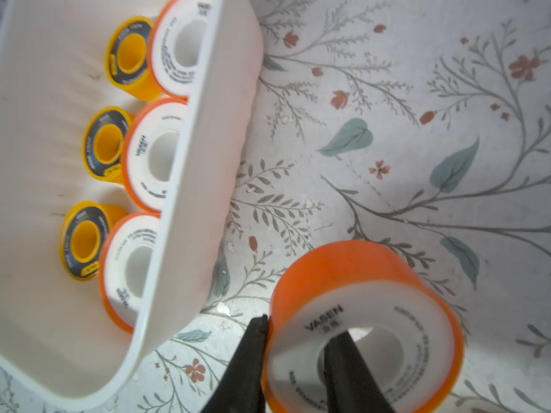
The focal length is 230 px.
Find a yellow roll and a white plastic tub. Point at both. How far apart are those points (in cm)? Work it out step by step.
Yellow roll: pixel (127, 73), depth ~ 18.0 cm
White plastic tub: pixel (36, 320), depth ~ 15.1 cm
Gap across the image ~ 16.8 cm
Depth gap = 18.0 - 15.1 = 2.9 cm
Distance = sqrt(gap across the image**2 + depth gap**2) = sqrt(16.8**2 + 2.9**2) = 17.0 cm
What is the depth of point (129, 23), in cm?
18.4
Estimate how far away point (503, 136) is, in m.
0.125
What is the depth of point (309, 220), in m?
0.151
